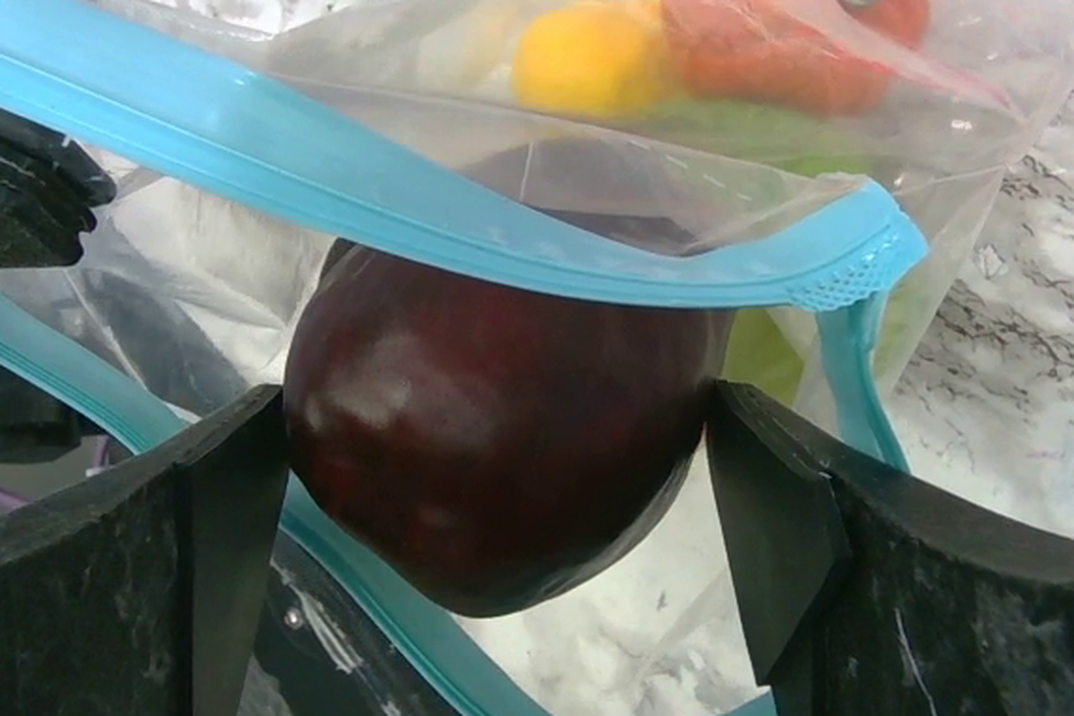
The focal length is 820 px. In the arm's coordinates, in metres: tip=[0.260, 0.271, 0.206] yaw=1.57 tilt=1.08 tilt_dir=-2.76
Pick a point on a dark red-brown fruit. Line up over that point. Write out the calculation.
Dark red-brown fruit: pixel (490, 426)
Going straight down, the gripper lands at: (502, 399)
Offset right in the picture ~ 0.019 m
Offset up in the picture ~ -0.002 m
Picture right, in the arm's axes = (cos(yaw), sin(yaw)) = (cos(1.57), sin(1.57)) = (0.001, 1.000)
Picture up, in the arm's axes = (-sin(yaw), cos(yaw)) = (-1.000, 0.001)
Move = offset right * picture right + offset up * picture up = 0.019 * (0.001, 1.000) + (-0.002) * (-1.000, 0.001) = (0.002, 0.019) m
New position = tip + move = (0.260, 0.271) + (0.002, 0.019) = (0.262, 0.290) m
Distance to move = sqrt(0.002**2 + 0.019**2) = 0.019 m
Already lined up (within 0.02 m)? 0.019 < 0.02, so yes
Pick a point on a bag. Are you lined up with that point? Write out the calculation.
Bag: pixel (977, 14)
Going straight down, the gripper lands at: (502, 399)
Offset right in the picture ~ 0.066 m
Offset up in the picture ~ 0.120 m
Picture right, in the arm's axes = (cos(yaw), sin(yaw)) = (cos(1.57), sin(1.57)) = (0.001, 1.000)
Picture up, in the arm's axes = (-sin(yaw), cos(yaw)) = (-1.000, 0.001)
Move = offset right * picture right + offset up * picture up = 0.066 * (0.001, 1.000) + 0.120 * (-1.000, 0.001) = (-0.120, 0.066) m
New position = tip + move = (0.260, 0.271) + (-0.120, 0.066) = (0.140, 0.337) m
Distance to move = sqrt((-0.120)**2 + 0.066**2) = 0.137 m
Lined up (within 0.02 m)? 0.137 >= 0.02, so no
